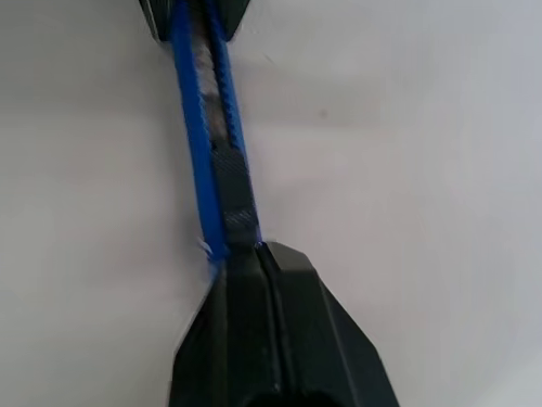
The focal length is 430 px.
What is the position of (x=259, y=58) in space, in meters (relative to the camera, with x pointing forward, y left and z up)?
(0.114, 0.003, 0.038)

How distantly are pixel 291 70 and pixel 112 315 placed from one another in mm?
78

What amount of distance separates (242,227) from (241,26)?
0.06m

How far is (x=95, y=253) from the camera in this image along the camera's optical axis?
0.287ft

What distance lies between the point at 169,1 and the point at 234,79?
0.02 m

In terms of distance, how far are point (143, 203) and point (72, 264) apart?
0.02 meters

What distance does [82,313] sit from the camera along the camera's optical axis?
0.08 metres

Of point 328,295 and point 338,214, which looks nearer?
point 328,295

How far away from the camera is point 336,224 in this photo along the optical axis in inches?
4.49

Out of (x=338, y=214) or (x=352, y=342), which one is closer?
(x=352, y=342)

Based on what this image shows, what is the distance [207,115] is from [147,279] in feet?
0.13

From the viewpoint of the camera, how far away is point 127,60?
0.321 ft

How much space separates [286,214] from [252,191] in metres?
0.01

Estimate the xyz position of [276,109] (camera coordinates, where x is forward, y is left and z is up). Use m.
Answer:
(0.113, -0.001, 0.025)

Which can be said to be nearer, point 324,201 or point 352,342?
point 352,342

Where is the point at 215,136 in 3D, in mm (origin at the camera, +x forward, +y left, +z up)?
(97, 13, 15)

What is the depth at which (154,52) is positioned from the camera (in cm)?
10.1

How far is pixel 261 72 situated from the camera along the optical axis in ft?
0.37

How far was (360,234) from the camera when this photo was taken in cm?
11.7

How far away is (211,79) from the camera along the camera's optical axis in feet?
0.34

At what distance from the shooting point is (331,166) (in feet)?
0.39
